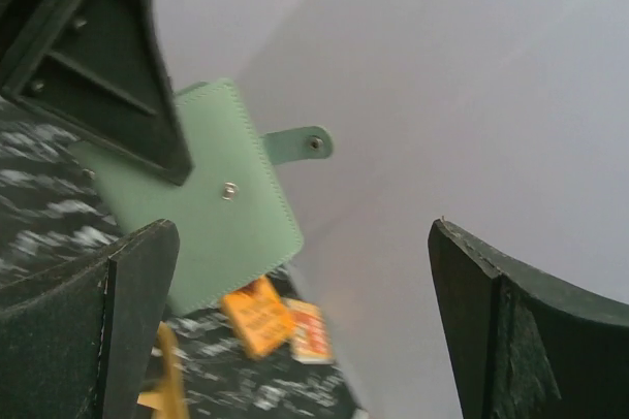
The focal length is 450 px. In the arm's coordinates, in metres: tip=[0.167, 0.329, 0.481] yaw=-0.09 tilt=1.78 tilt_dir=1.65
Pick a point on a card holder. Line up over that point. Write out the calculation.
Card holder: at (228, 212)
Where the gripper would land: below the image
Offset right in the image ≈ -0.002 m
Offset up in the image ≈ 0.066 m
Image right, in the arm's axes = (cos(yaw), sin(yaw)) = (cos(-0.09), sin(-0.09)) = (0.996, -0.090)
Image up, in the arm's axes = (-sin(yaw), cos(yaw)) = (0.090, 0.996)
Move = offset right · image right + offset up · image up = -0.002 · (0.996, -0.090) + 0.066 · (0.090, 0.996) = (0.004, 0.066) m
Target = tip + move = (0.167, 0.329) + (0.004, 0.066) = (0.171, 0.395) m
Distance to move = √(0.004² + 0.066²) = 0.066 m
Lined up before moving (within 0.02 m)? 0.066 ≥ 0.02, so no
